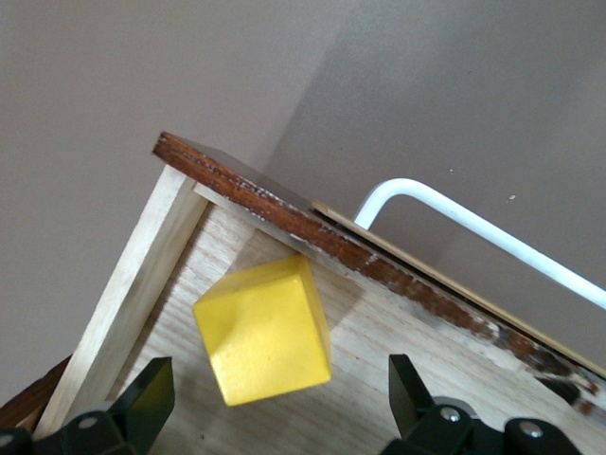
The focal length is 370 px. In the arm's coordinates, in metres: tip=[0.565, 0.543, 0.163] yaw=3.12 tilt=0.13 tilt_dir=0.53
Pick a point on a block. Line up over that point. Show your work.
Block: pixel (266, 330)
Where the gripper would land: (281, 362)
Error right in the picture ~ -0.003 m
Error up in the picture ~ 0.021 m
Picture right, in the arm's axes = (cos(yaw), sin(yaw)) = (cos(3.12), sin(3.12)) = (-1.000, 0.022)
Picture up, in the arm's axes = (-sin(yaw), cos(yaw)) = (-0.022, -1.000)
Move = error right * picture right + error up * picture up = -0.003 * (-1.000, 0.022) + 0.021 * (-0.022, -1.000) = (0.003, -0.021) m
Target = tip + move = (0.565, 0.543) + (0.003, -0.021) = (0.568, 0.522) m
Length of the move = sqrt(0.003**2 + (-0.021)**2) = 0.021 m
Already lined up (within 0.02 m)? 0.021 >= 0.02, so no
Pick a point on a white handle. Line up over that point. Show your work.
White handle: pixel (482, 230)
Where the gripper would land: (281, 362)
Error right in the picture ~ 0.089 m
Error up in the picture ~ 0.057 m
Picture right, in the arm's axes = (cos(yaw), sin(yaw)) = (cos(3.12), sin(3.12)) = (-1.000, 0.022)
Picture up, in the arm's axes = (-sin(yaw), cos(yaw)) = (-0.022, -1.000)
Move = error right * picture right + error up * picture up = 0.089 * (-1.000, 0.022) + 0.057 * (-0.022, -1.000) = (-0.090, -0.055) m
Target = tip + move = (0.565, 0.543) + (-0.090, -0.055) = (0.475, 0.488) m
Length of the move = sqrt((-0.090)**2 + (-0.055)**2) = 0.105 m
Already lined up (within 0.02 m)? 0.105 >= 0.02, so no
